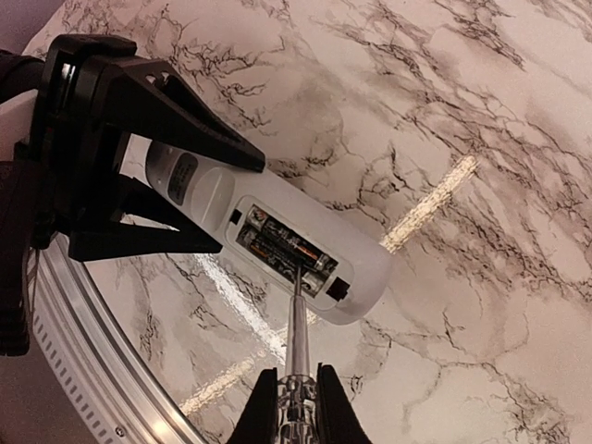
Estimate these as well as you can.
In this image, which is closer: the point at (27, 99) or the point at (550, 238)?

the point at (27, 99)

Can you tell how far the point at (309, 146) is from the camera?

approximately 8.4 in

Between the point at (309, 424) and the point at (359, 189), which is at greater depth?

the point at (359, 189)

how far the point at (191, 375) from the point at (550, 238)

approximately 11.0 in

